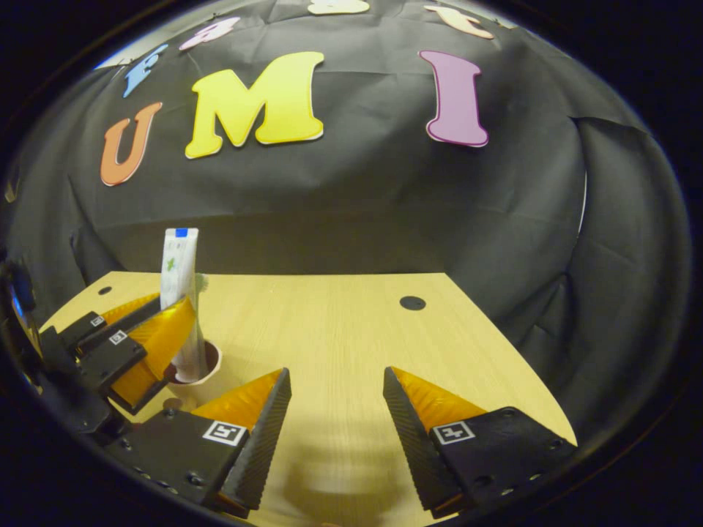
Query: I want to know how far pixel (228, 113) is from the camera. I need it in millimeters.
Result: Approx. 383 mm
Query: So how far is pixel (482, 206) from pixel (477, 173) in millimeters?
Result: Approx. 94 mm
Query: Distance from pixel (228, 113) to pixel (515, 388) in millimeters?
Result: Approx. 806 mm
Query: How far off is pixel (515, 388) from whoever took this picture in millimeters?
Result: Approx. 227 mm
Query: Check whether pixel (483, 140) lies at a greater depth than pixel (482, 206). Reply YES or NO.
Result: NO
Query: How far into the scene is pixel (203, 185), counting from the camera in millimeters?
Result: Approx. 451 mm
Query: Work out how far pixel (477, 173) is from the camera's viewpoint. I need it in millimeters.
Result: Approx. 456 mm
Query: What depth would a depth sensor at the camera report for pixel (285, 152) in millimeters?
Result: Approx. 437 mm
